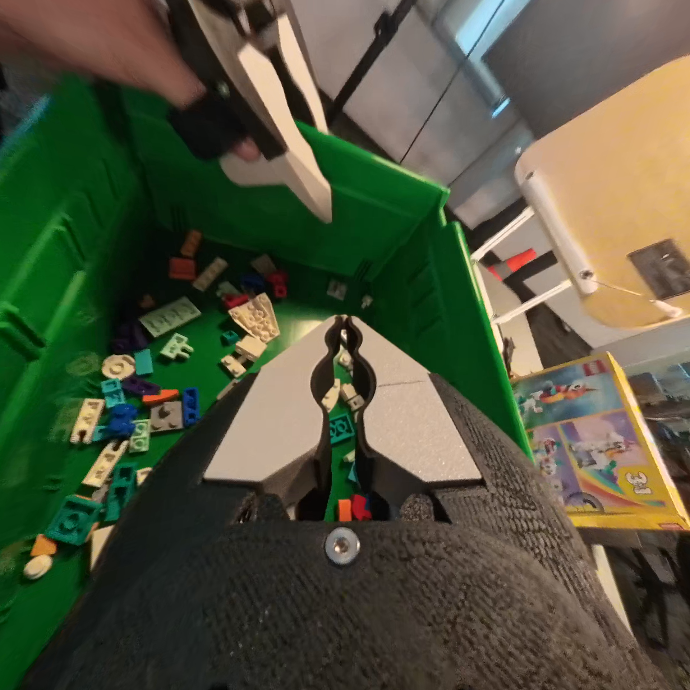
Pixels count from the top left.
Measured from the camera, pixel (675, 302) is 32.1 centimetres away.
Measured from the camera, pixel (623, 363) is 407.1 centimetres away.
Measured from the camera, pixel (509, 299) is 67.6 centimetres away.
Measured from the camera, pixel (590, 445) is 32.9 centimetres away.
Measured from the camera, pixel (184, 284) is 20.9 centimetres away.
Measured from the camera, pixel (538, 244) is 274.9 centimetres away.
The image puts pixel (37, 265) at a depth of 11.0 centimetres.
